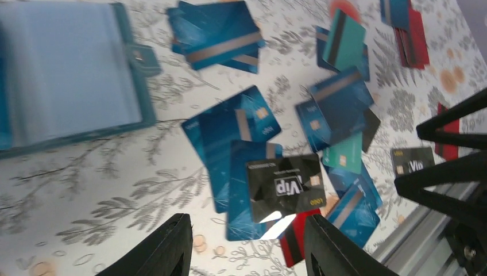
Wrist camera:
To increase the gap between the red card @ (441, 152) and the black Vip card @ (286, 188) by moving only the red card @ (441, 152), do I sweep it right or left in the image? Answer: Right
If this photo were rotated 180 degrees, would the red card @ (441, 152) end up left of centre? Answer: Yes
Suppose the black Vip card @ (286, 188) and the red card @ (441, 152) were shifted, keeping their distances from the camera, so it looked straight through both. Which would be at the back, the black Vip card @ (286, 188) or the red card @ (441, 152)? Answer: The red card
In a depth map from this camera where larger values mean farther, would the black Vip card @ (286, 188) have a smaller value than the red card @ (441, 152)? Answer: Yes
In image terms, which way, right or left, should the gripper shift to go from the blue credit card @ (247, 100) over to the teal card @ (342, 155)? Answer: Right
Turn the image a quarter turn anticlockwise: which of the blue credit card @ (247, 100) or the teal card @ (342, 155) is then nearer the left-hand edge? Answer: The blue credit card
